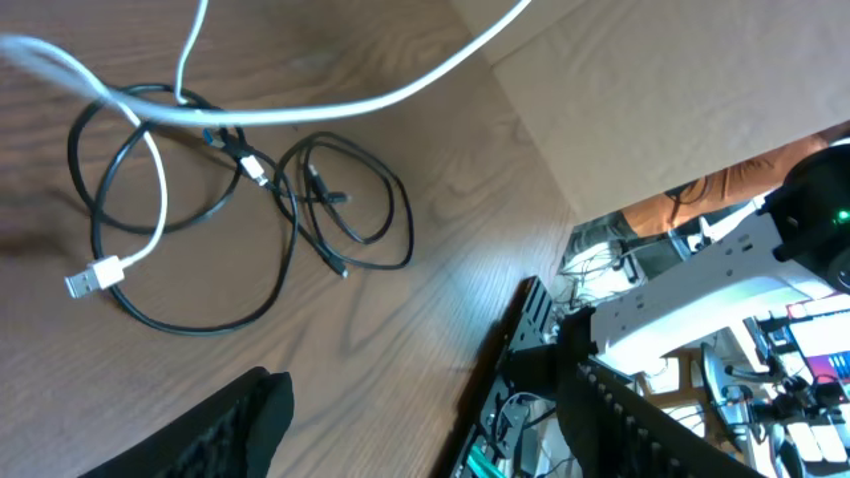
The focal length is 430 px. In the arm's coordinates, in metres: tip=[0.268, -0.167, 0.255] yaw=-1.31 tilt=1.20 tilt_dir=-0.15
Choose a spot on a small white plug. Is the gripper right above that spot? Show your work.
Small white plug: pixel (101, 274)
Spot straight below the gripper: (101, 461)
Error right in the picture: about -0.043 m
Error up in the picture: about 0.095 m
Picture right, in the arm's axes = (cos(yaw), sin(yaw)) = (cos(-1.31), sin(-1.31)) = (0.258, -0.966)
Picture up, in the arm's axes = (-sin(yaw), cos(yaw)) = (0.966, 0.258)
Move = error right * picture right + error up * picture up = -0.043 * (0.258, -0.966) + 0.095 * (0.966, 0.258) = (0.081, 0.066) m
Target = tip + move = (0.268, -0.167) + (0.081, 0.066) = (0.349, -0.101) m
Length of the move = sqrt(0.081^2 + 0.066^2) = 0.104 m
Lined up (within 0.02 m)? 0.104 >= 0.02, so no
